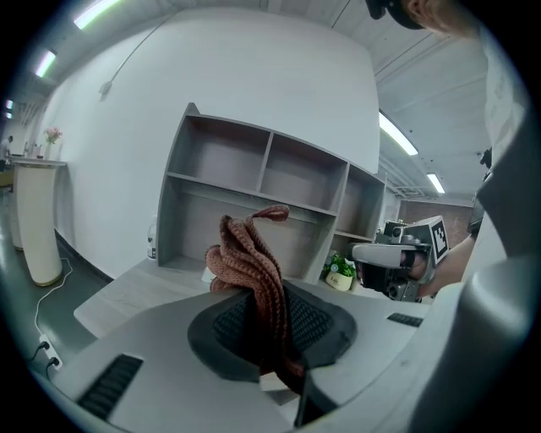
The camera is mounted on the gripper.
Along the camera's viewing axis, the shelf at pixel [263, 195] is 40.4 cm out.
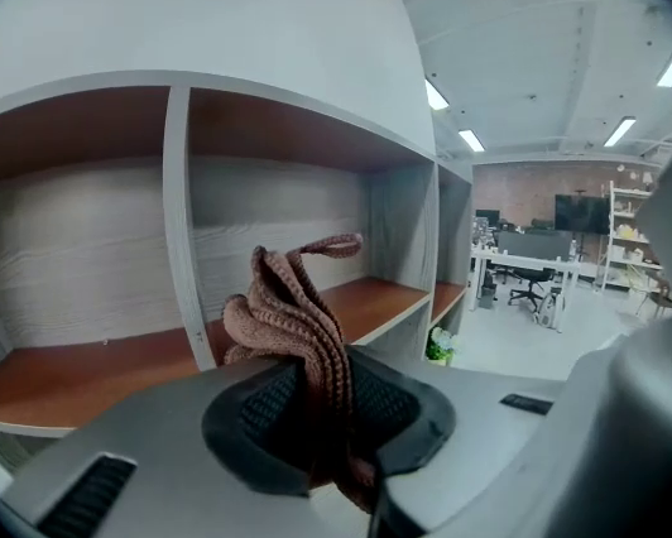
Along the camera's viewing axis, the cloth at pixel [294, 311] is 9.0 cm out.
